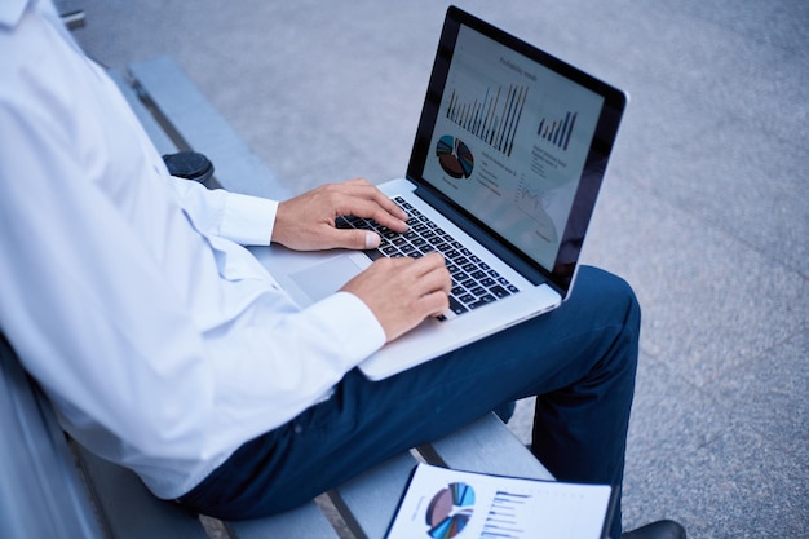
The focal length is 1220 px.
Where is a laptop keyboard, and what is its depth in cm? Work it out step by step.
Location: (454, 252)
Opposite edges: (337, 217), (507, 296)
Size in the image = sqrt((507 - 337)^2 + (296 - 217)^2) = 187 px
Actual size: about 19.7 cm
Depth = focal length * actual size / size in the image = 1220 * 19.7 / 187 = 128.5 cm
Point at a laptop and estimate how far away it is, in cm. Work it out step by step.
Location: (485, 190)
Opposite edges: (366, 374), (565, 63)
Size in the image = sqrt((565 - 366)^2 + (374 - 63)^2) = 369 px
Actual size: about 38.0 cm
Depth = focal length * actual size / size in the image = 1220 * 38.0 / 369 = 125.6 cm
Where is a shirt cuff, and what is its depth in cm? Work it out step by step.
Location: (352, 327)
Opposite edges: (331, 295), (370, 354)
Size in the image = sqrt((370 - 331)^2 + (354 - 295)^2) = 71 px
Actual size: about 6.6 cm
Depth = focal length * actual size / size in the image = 1220 * 6.6 / 71 = 113.4 cm
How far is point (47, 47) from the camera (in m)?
0.99
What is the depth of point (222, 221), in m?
1.32
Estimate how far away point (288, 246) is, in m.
1.33
